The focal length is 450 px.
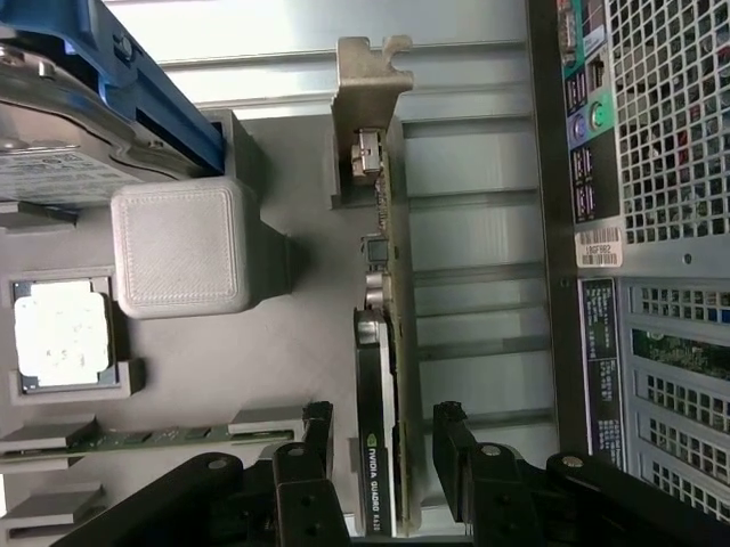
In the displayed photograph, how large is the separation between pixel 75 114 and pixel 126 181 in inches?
2.76

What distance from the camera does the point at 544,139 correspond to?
0.222 m

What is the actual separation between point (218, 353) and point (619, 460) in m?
0.212

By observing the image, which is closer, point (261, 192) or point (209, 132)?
point (209, 132)

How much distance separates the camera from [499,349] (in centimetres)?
24.1

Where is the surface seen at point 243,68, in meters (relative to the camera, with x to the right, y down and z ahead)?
(-0.064, -0.111, 0.236)

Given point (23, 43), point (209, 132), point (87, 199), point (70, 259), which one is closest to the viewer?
point (23, 43)

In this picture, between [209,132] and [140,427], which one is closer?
[209,132]

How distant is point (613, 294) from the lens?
0.224 m

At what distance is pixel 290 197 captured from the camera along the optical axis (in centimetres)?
23.4

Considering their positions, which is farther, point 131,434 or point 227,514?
point 131,434

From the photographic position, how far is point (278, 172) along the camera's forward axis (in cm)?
23.4

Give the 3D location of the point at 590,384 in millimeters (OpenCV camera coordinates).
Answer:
(115, 54, 226)

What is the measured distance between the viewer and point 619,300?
0.737 ft

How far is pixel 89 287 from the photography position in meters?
0.213

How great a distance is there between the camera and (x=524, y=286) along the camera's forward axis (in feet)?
0.788

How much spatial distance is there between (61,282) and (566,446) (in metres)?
0.263

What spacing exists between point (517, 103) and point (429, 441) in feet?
0.617

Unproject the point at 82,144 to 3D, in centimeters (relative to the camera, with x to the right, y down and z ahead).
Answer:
(-7.9, -3.8, 12.4)

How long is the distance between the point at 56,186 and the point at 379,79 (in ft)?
0.446

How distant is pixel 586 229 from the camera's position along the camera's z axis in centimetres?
21.3

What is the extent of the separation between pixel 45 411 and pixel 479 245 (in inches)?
9.48

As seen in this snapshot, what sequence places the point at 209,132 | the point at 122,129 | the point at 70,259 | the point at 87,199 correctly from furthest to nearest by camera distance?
the point at 70,259 → the point at 87,199 → the point at 209,132 → the point at 122,129
